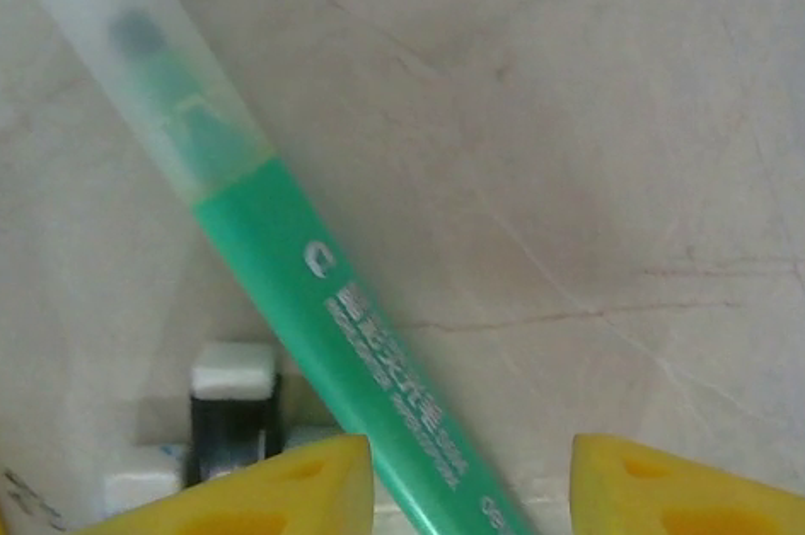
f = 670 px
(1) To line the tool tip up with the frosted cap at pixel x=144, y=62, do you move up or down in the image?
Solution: up
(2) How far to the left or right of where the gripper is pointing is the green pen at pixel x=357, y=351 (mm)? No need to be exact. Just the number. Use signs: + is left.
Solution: +17
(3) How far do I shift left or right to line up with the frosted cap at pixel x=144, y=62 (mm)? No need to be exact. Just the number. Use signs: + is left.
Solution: +48
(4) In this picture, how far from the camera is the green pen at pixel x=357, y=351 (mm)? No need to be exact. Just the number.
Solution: 99
